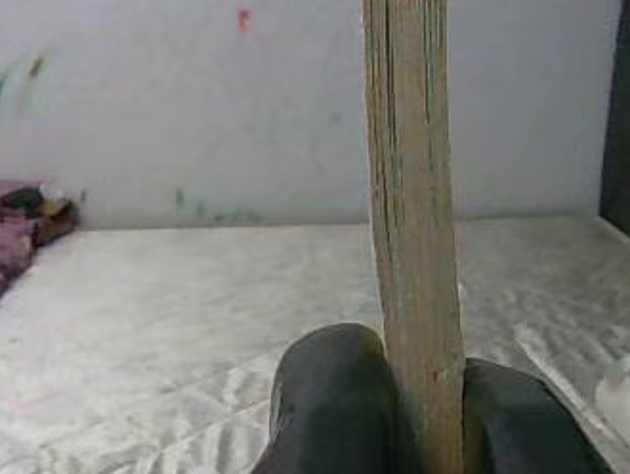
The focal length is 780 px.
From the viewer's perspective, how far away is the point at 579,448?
0.228 feet

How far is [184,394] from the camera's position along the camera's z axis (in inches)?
36.89

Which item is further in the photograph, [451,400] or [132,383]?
[132,383]

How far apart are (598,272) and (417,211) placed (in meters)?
1.274

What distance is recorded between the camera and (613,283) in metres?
1.229

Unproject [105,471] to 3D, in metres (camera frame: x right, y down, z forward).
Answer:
(-0.214, 0.239, 0.790)

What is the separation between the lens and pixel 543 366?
0.978 metres

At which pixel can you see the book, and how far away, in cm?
[405,111], 9.1 cm

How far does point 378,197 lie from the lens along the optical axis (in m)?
0.091

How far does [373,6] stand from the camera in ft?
0.310

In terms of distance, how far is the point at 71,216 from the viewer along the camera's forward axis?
156.4cm

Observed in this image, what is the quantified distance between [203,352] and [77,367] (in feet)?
0.522

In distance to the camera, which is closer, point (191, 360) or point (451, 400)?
point (451, 400)

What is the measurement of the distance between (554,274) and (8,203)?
38.27 inches

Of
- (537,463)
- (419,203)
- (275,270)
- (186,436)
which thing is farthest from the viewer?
(275,270)

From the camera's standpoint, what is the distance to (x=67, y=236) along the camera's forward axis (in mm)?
1536

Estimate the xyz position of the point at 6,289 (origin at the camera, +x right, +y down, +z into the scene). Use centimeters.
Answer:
(-49.3, 8.7, 127.9)
